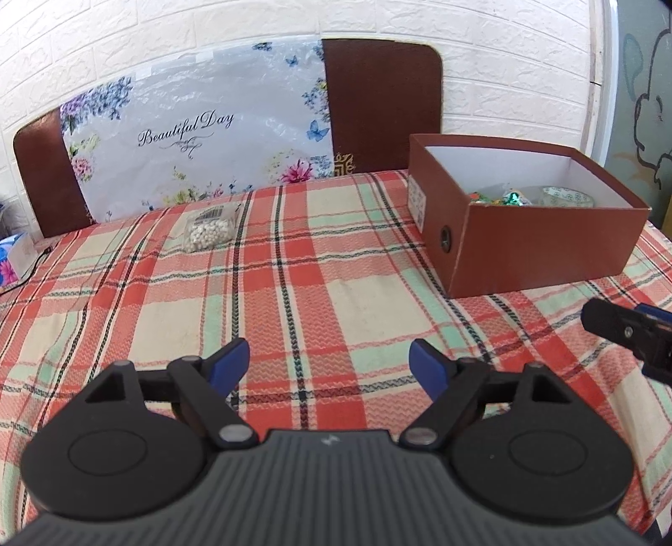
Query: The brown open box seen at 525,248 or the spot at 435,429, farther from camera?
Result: the brown open box seen at 525,248
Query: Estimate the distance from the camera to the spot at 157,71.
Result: approx. 36.0 cm
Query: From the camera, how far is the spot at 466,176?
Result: approx. 37.6 cm
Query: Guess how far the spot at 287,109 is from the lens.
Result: approx. 44.0 cm
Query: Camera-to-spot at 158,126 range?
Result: approx. 40.9 cm
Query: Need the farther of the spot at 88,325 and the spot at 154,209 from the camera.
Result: the spot at 154,209
